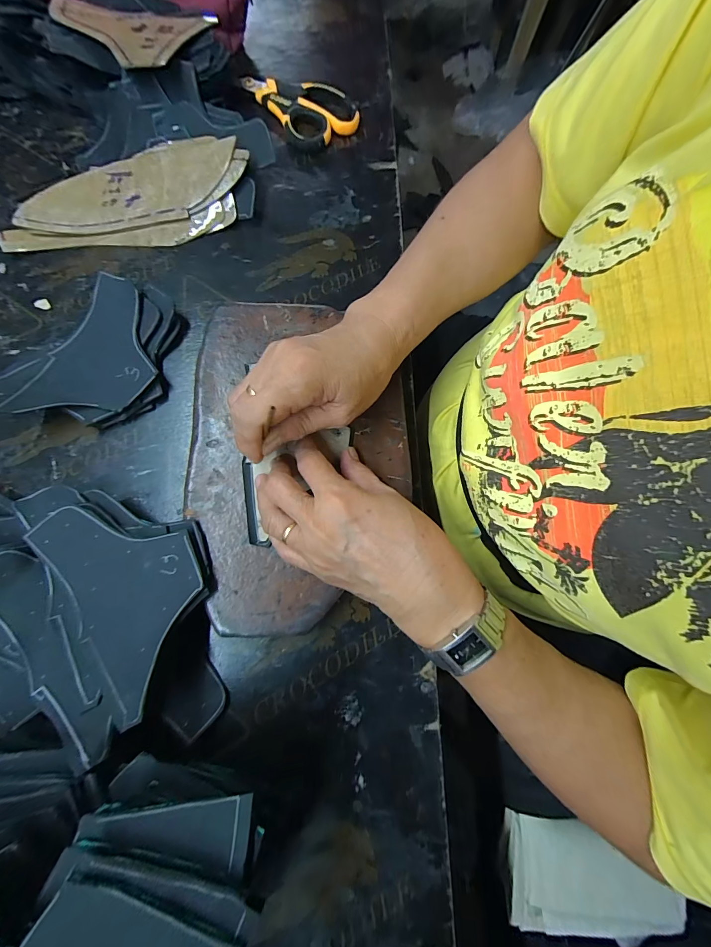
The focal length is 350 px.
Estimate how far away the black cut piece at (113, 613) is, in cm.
23.6
